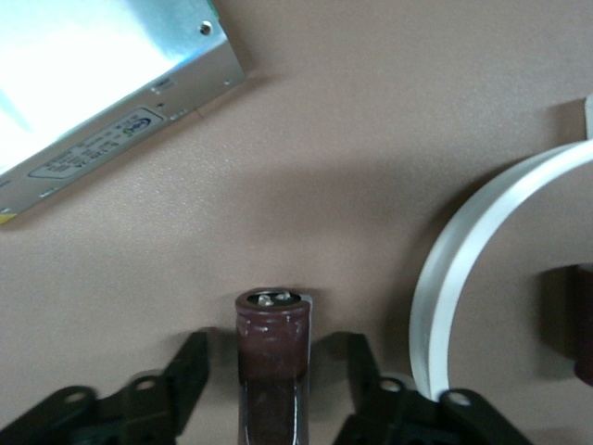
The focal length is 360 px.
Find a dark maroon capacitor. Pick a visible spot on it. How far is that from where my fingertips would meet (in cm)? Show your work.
Where the fingertips would meet: at (276, 362), depth: about 16.4 cm
Dark maroon capacitor: at (272, 317), depth: about 12.9 cm
Forward = object depth - fingertip depth = 12.9 - 16.4 = -3.5 cm
Right of the fingertips: about 0.1 cm
Down from the fingertips: about -3.0 cm
Distance = sqrt(forward^2 + right^2 + down^2) = sqrt((-3.5)^2 + 0.1^2 + (-3.0)^2) = 4.6 cm
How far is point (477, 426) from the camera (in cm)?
9.3
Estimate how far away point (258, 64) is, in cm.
14.7
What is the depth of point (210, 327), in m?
0.157
